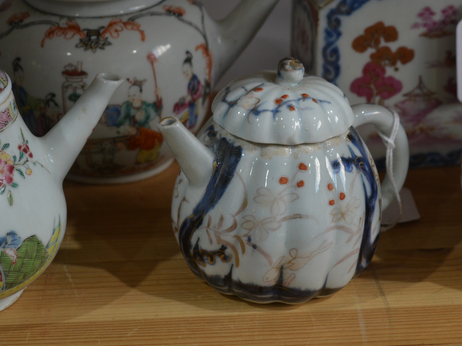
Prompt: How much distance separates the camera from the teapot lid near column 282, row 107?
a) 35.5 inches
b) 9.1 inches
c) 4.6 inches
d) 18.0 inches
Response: d

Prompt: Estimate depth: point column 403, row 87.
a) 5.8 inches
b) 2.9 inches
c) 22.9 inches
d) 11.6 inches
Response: c

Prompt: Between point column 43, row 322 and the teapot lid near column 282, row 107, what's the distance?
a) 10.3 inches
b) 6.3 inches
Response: b

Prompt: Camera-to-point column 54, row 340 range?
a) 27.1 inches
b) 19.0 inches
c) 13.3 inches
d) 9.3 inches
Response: b

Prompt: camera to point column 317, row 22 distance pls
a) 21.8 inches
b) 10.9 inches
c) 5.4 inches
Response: a

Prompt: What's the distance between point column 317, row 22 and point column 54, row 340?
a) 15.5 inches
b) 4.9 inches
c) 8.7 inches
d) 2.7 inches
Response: c

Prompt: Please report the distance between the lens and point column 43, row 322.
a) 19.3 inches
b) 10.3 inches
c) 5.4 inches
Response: a

